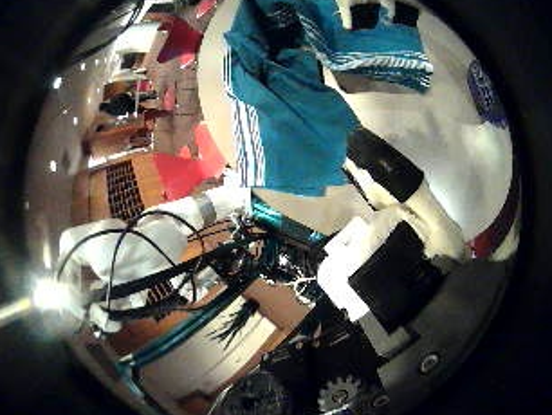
### Which is nearer to us in this shot, the point at (x=226, y=246) or the point at (x=314, y=165)? Reply in plain English.
The point at (x=314, y=165), I think.

### Give me the depth of the point at (x=231, y=148). Reply in plain English.
Roughly 0.31 m from the viewpoint.

### What depth would a depth sensor at the camera report for the point at (x=300, y=130)? Reply in plain English.
Depth: 0.19 m.

### depth from camera for the point at (x=258, y=85)
Reply in plain English.
I'd estimate 0.17 m.

### Could you estimate how far the point at (x=322, y=118) is from the camera? Reply in plain English.
The point at (x=322, y=118) sits about 0.18 m away.

### What distance is the point at (x=248, y=132) from the camera at? Reply in plain English.
I'd say 0.26 m.

### Determine the distance from the point at (x=258, y=85) to the point at (x=322, y=118). Reply in plain English.
approx 0.12 m

